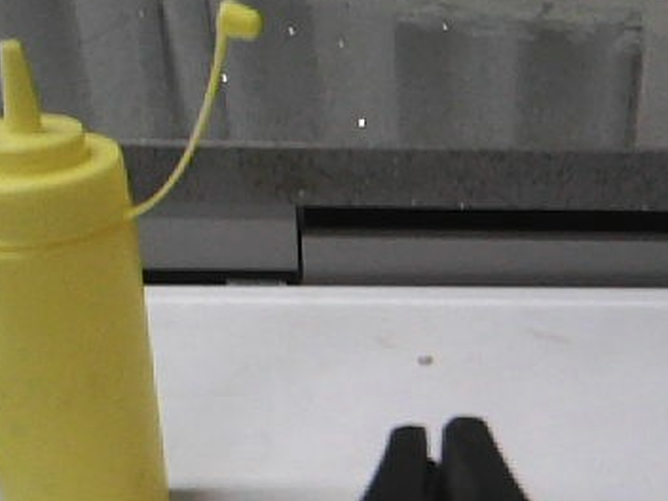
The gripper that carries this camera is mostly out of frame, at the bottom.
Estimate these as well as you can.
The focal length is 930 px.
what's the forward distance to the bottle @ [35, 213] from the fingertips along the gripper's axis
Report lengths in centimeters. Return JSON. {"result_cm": 18.8}
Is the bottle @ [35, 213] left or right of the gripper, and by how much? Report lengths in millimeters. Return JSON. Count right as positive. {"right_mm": -134}
